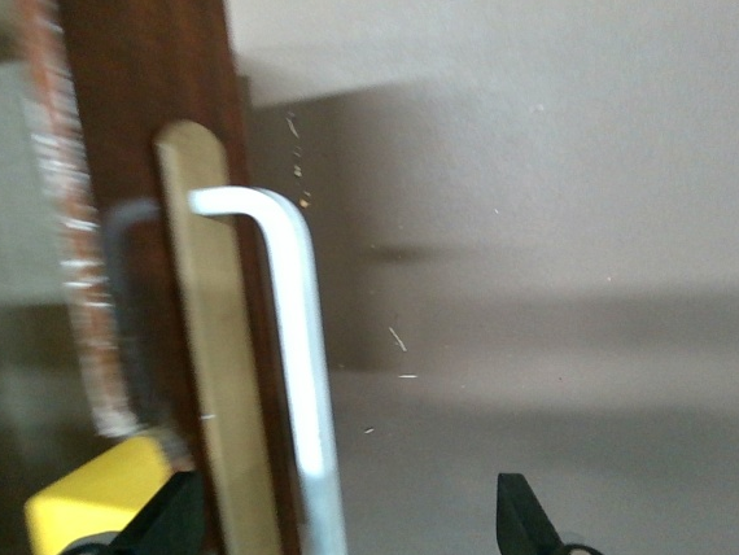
> Tell which is farther away: pixel <367, 344> or pixel <611, 126>.
1. pixel <611, 126>
2. pixel <367, 344>
2
> Pixel <407, 77> or pixel <74, 191>: which one is farther away from the camera?
1. pixel <407, 77>
2. pixel <74, 191>
1
> please estimate depth for pixel <477, 462>
1. 54.4 centimeters
2. 30.3 centimeters
2
> How far back from the lens is pixel <407, 547>?
1. 32.9 centimeters
2. 18.6 centimeters
1
> Is it more than 21 centimeters from the camera to pixel <93, 330>?
1. No
2. Yes
1
